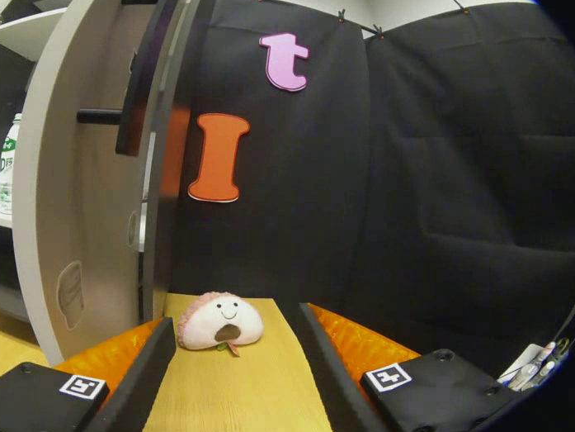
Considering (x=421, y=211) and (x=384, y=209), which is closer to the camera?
(x=421, y=211)

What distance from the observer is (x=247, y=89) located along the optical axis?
782 millimetres

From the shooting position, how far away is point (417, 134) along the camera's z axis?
2.732 ft

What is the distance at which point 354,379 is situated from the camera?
7.9 centimetres

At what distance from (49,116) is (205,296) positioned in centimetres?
61.8

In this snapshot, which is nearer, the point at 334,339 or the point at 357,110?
the point at 334,339

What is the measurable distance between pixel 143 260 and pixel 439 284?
0.868 meters

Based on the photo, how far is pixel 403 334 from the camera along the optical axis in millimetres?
826

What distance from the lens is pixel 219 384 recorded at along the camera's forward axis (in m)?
0.455

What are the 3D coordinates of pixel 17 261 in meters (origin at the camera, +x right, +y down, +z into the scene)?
(-0.121, 0.028, 0.071)

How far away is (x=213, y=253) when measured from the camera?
0.832 meters

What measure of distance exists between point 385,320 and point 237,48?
124.6cm

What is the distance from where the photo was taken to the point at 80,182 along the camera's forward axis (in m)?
0.119

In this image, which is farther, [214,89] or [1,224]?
[214,89]

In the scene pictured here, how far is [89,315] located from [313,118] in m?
0.917

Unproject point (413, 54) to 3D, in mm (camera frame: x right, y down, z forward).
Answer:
(563, -697, 776)

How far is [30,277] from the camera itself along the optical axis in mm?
76
